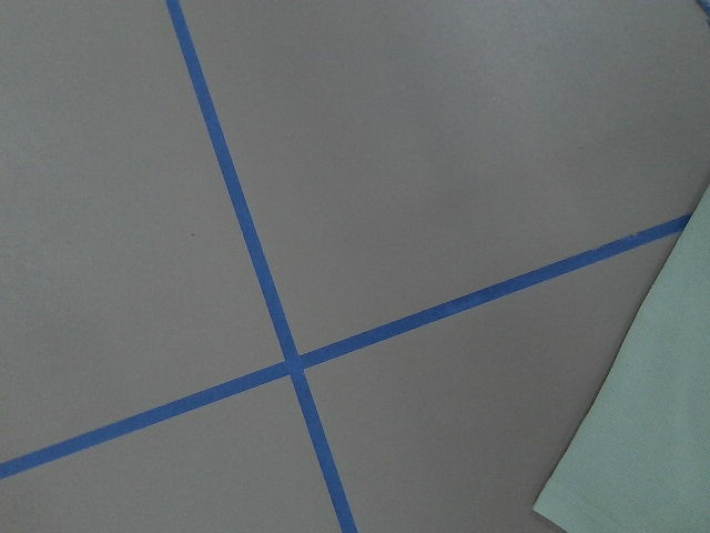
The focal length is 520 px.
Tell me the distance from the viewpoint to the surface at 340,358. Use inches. Approximately 14.3 inches.
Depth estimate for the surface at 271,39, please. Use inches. Approximately 15.6 inches.
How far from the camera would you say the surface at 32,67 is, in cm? Approximately 39.1 centimeters.
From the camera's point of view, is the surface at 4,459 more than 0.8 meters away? No.
